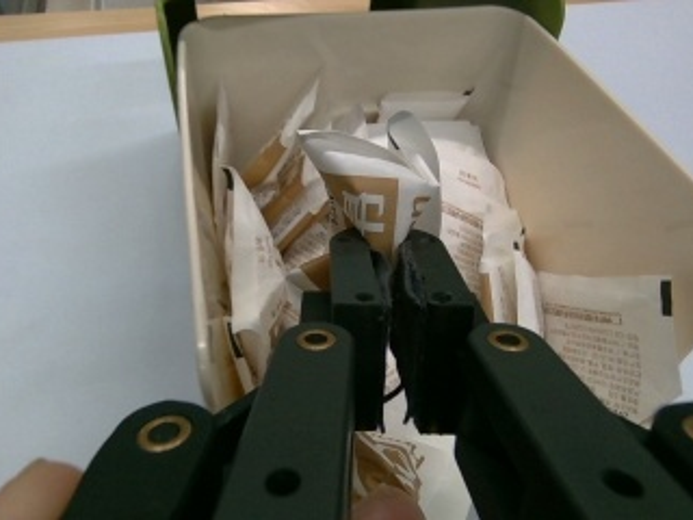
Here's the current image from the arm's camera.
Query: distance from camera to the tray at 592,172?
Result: 6 inches
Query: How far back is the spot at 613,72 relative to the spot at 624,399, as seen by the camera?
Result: 9 inches
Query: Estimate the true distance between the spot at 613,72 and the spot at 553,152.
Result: 11 inches
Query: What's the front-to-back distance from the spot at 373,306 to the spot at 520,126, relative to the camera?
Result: 4 inches
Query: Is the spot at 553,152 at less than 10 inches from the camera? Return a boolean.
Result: true
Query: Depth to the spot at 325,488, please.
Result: 2 inches
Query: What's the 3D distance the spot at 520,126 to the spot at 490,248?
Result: 3 inches
